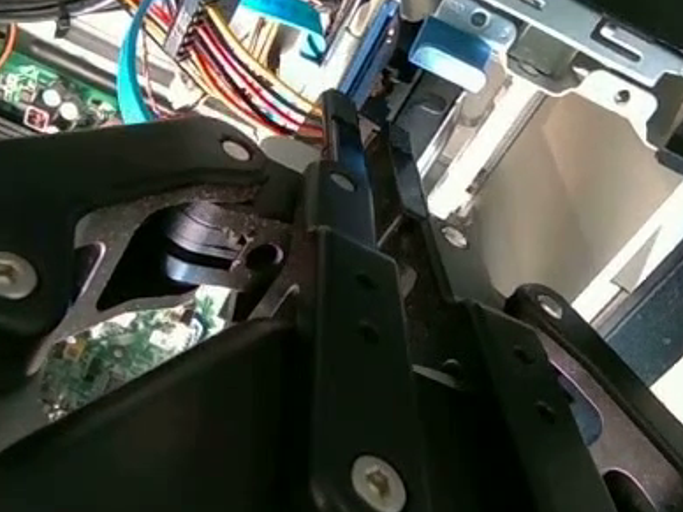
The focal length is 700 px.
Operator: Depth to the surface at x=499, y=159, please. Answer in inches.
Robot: 13.1 in
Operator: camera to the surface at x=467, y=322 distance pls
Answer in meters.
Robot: 0.100 m
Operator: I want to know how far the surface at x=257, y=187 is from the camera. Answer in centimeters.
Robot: 11.1 cm
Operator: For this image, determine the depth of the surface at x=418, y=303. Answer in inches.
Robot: 4.5 in
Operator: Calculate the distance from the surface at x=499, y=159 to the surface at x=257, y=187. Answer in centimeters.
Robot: 24.0 cm
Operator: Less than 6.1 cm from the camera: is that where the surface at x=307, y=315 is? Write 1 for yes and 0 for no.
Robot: 0
